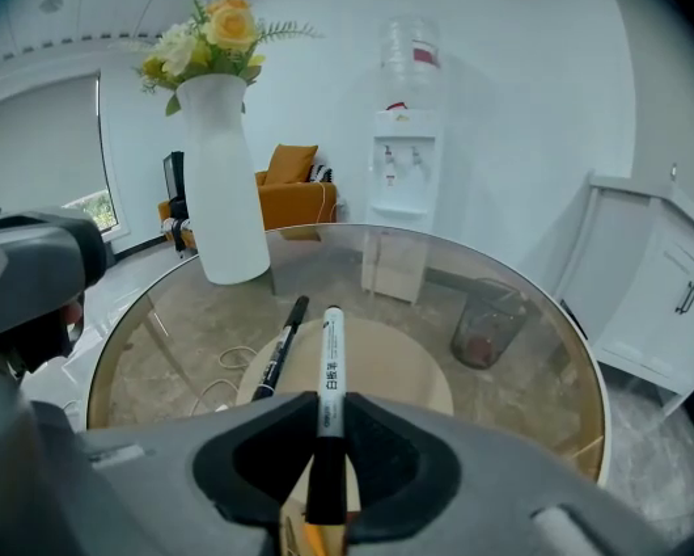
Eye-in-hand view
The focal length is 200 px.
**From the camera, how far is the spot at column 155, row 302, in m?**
0.211 m

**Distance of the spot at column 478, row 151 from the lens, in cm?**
79.5 cm

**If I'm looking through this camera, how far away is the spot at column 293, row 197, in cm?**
97.6 cm

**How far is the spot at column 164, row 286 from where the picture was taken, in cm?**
23.6 cm

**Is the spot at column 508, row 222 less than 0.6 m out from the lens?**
no

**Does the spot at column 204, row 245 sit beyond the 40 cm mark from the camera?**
no

